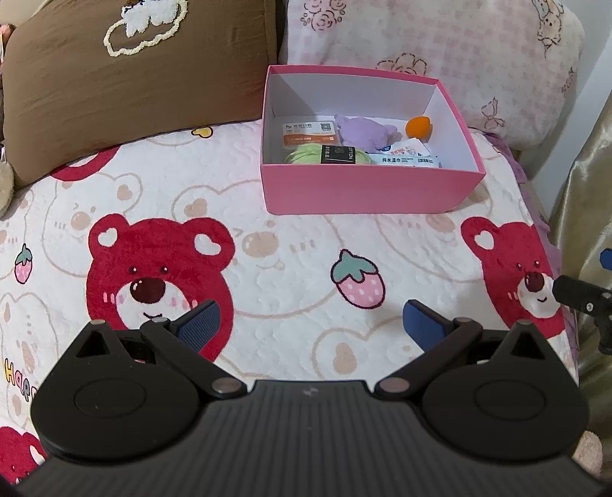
Q1. Give me the range from the camera to the brown pillow at (134,69).
A1. 323 millimeters.

Q2. Is the wet-wipe packet at (407,157) more remote from the camera than the spot at pixel (166,361)? (yes/no)
A2. Yes.

Q3. Tell me the distance between the camera and the bear-print blanket at (291,268).
A3. 362 millimeters.

Q4. Give me the depth of the purple plush at (365,132).
A4. 419 millimeters.

Q5. Which is the closer of the two, the orange-and-white card pack at (308,134) or the green yarn ball at (325,155)?
A5. The green yarn ball.

Q6. what depth is the orange ball at (419,127) at
A6. 438 millimeters.

